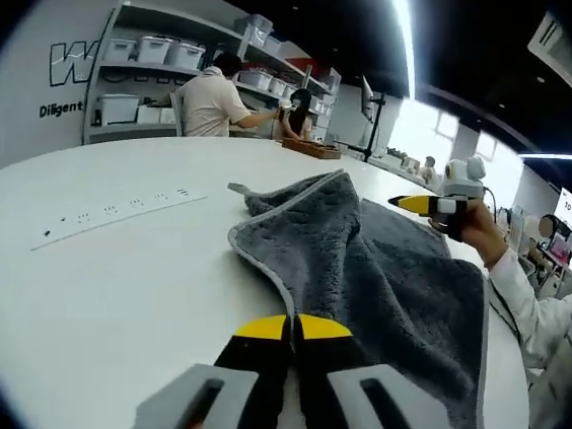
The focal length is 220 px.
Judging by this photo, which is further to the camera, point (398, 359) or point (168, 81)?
point (168, 81)

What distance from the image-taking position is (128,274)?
0.146m

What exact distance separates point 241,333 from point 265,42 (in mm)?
3079

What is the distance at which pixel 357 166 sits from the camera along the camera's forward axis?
1216mm

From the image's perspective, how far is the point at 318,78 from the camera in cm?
409.8

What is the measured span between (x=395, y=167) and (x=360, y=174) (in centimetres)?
224.2

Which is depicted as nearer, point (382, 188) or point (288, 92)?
point (382, 188)

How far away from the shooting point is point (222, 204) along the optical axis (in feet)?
1.040

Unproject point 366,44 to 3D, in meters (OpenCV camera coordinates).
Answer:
(1.480, -3.211, 2.846)

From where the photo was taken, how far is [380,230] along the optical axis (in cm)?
36.9

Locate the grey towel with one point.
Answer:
[387,272]

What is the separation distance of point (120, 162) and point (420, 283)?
610 millimetres

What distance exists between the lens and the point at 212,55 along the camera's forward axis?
213.3 cm

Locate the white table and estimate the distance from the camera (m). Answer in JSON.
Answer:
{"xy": [114, 283], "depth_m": 0.130}

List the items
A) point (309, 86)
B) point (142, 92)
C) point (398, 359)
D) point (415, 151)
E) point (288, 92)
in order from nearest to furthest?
point (398, 359) → point (142, 92) → point (288, 92) → point (309, 86) → point (415, 151)

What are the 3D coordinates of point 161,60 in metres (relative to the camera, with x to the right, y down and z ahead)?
(-1.075, -1.337, 1.249)

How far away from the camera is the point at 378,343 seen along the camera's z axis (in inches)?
4.88

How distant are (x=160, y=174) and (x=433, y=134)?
19.335 feet

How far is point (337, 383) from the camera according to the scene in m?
0.051
